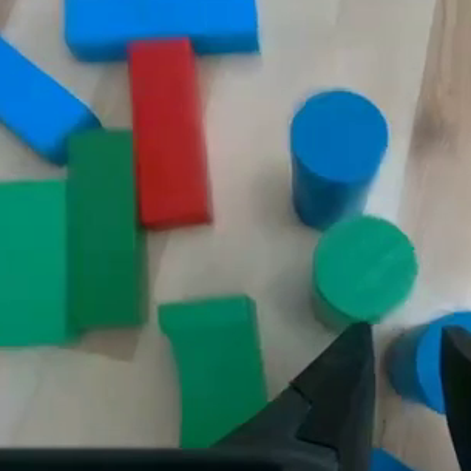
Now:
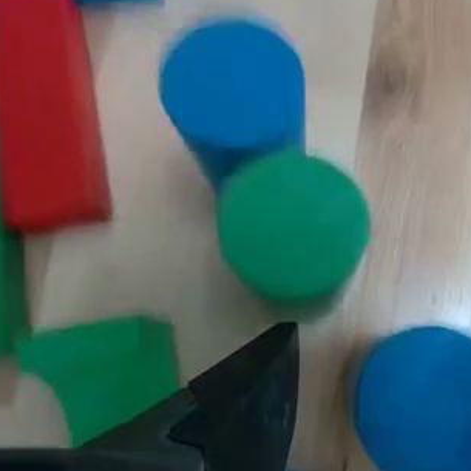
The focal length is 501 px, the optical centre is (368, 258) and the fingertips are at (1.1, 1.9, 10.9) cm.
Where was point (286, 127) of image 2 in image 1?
[371, 170]
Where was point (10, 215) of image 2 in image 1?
[144, 217]
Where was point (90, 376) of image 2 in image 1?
[206, 339]
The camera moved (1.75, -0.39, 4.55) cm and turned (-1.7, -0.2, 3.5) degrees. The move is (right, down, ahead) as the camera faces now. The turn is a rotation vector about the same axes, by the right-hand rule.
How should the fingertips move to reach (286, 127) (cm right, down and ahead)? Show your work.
Same point in image 1: (371, 170)
Lens distortion: small
With the camera's turn undone = (371, 170) rotated by (1.7, 0.2, -3.5) degrees = (367, 155)
Disparity in x = 367 - 286 = 81 px
Pixels from centre = 367 - 368 = -1 px
Depth = (focal length · move right - pixels from centre · move ahead) / disparity = (501 · 1.75 - (-1) · 4.55) / 81 = (876.75 - (-4.55)) / 81 = 881.3 / 81 = 10.9 cm
Right of the camera = (x - centre x) · depth / focal length = (286 - 368) · 10.9 / 501 = -1.8 cm
Down from the camera = (y - centre y) · depth / focal length = (127 - 258) · 10.9 / 501 = -2.9 cm
From the fingertips = (right, down, depth) - fingertips = (-1.8, -2.9, 10.9) - (1.1, 1.9, 10.9) = (-2.9, -4.8, 0.0) cm
Between the fingers? no
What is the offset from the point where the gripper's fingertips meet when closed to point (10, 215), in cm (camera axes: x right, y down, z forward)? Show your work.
Same point in image 1: (144, 217)
Lens distortion: small
With the camera's turn undone = (144, 217) rotated by (1.7, 0.2, -3.5) degrees = (143, 216)
Disparity in x = 143 - 10 = 133 px
Pixels from centre = 143 - 368 = -225 px
Depth = (focal length · move right - pixels from centre · move ahead) / disparity = (501 · 1.75 - (-225) · 4.55) / 133 = (876.75 - (-1023.75)) / 133 = 1900.5 / 133 = 14.3 cm
Right of the camera ≈ -10.4 cm
Down from the camera ≈ -1.2 cm
From the fingertips = (right, down, depth) - fingertips = (-10.4, -1.2, 14.3) - (1.1, 1.9, 10.9) = (-11.5, -3.1, 3.4) cm
Between the fingers? no
